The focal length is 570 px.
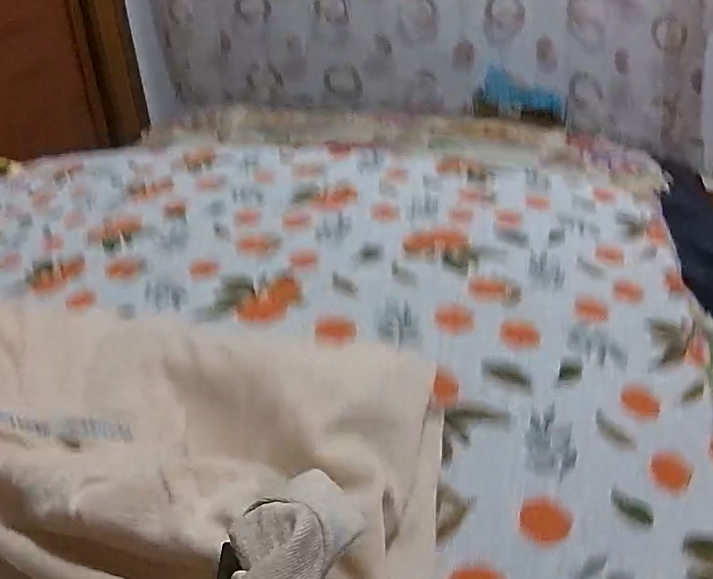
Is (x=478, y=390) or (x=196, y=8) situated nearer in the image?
(x=478, y=390)

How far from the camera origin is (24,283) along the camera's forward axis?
1.148 feet

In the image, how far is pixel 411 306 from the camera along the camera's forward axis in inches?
12.09

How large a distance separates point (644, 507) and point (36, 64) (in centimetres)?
137.1

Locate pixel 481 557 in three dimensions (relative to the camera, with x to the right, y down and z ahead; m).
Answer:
(0.046, 0.090, 0.179)

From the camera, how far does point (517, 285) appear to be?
323 millimetres

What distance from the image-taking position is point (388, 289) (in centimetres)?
31.9

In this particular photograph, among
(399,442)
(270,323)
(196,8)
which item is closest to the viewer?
(399,442)

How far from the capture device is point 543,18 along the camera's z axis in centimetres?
181.2

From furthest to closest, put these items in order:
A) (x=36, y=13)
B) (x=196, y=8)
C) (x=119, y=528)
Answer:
(x=196, y=8), (x=36, y=13), (x=119, y=528)

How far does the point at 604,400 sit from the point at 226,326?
19.3 centimetres

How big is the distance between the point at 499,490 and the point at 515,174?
1.007 feet

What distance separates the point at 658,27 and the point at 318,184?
191.0cm

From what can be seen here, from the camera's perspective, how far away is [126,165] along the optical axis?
0.527 meters

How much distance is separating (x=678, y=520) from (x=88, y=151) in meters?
1.467

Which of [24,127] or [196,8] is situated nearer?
[24,127]

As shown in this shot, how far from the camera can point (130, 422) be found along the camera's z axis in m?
0.188

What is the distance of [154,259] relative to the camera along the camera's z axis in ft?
1.170

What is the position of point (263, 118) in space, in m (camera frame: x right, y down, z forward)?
(-0.237, -0.476, 1.503)

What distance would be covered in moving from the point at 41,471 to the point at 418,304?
0.207 metres

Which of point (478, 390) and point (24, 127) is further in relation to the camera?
point (24, 127)

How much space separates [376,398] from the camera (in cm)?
19.6

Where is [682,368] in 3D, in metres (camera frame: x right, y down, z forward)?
(0.173, 0.031, 0.263)
